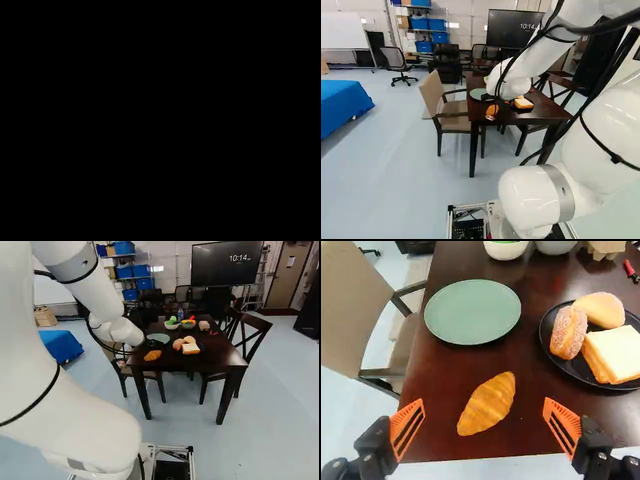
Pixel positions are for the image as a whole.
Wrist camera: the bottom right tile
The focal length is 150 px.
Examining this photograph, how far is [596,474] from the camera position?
0.281ft

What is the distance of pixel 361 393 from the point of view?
1.15m

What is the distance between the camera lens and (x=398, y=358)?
716mm

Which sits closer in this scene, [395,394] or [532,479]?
[395,394]

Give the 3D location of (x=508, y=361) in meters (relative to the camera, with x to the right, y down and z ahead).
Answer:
(0.063, 0.001, 0.338)

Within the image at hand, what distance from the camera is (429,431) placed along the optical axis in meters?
0.27

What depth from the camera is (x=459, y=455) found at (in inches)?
9.55

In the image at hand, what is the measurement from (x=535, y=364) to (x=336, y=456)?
1330mm

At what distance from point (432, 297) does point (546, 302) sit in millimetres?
325

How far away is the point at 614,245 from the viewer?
0.49m

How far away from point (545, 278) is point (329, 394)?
1.62 m

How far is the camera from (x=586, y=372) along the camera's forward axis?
30.4 cm

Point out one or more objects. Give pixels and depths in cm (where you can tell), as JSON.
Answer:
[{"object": "armchair", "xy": [337, 295], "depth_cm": 47.9}, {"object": "black plate", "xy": [548, 334]}, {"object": "round green plate", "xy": [473, 312], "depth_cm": 42.5}, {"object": "golden croissant", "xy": [488, 404], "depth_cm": 24.2}]

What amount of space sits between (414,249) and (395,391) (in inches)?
94.61

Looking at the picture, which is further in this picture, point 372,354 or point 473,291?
point 372,354

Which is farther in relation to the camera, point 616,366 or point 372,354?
point 372,354

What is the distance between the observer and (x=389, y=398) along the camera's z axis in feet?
3.62

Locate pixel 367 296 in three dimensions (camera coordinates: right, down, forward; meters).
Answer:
(-0.423, -0.238, 0.589)
